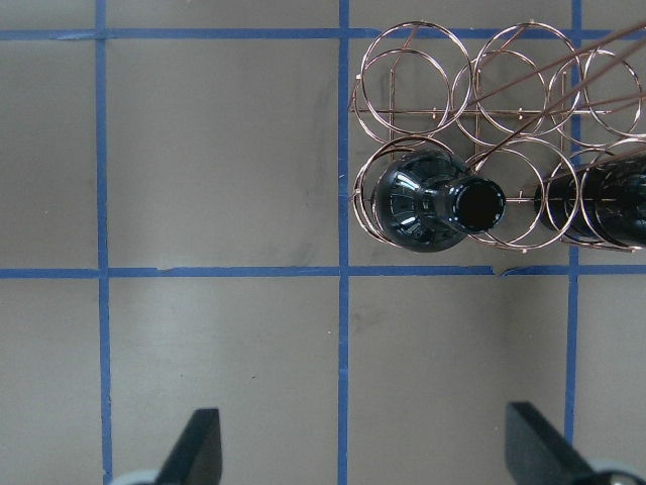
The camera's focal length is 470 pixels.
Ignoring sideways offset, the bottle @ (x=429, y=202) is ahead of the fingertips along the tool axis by 123 mm.
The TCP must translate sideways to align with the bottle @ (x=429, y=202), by 49 mm right.
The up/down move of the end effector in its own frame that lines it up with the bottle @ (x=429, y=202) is 71 mm up.
